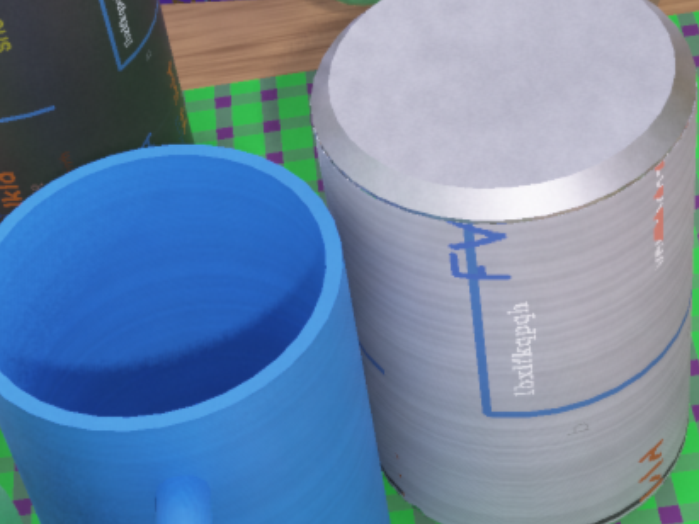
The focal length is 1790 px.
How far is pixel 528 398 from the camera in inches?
14.10

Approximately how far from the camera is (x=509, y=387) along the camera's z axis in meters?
0.356

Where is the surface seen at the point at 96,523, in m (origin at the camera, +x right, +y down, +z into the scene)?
(-0.047, 0.048, 0.330)

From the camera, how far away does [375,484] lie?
366 mm

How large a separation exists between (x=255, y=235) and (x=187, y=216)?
0.015 metres

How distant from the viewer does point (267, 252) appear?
366 mm

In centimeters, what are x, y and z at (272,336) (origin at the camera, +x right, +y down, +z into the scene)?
(-1.7, 1.6, 38.7)

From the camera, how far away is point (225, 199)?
35.9cm

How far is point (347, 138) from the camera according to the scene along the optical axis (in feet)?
1.101

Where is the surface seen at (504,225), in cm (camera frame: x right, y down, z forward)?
(2.8, -0.7, 32.2)

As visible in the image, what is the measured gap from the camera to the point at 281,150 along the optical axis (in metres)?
0.498

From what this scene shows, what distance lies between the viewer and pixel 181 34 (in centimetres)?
54.0

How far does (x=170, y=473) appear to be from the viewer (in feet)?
1.034
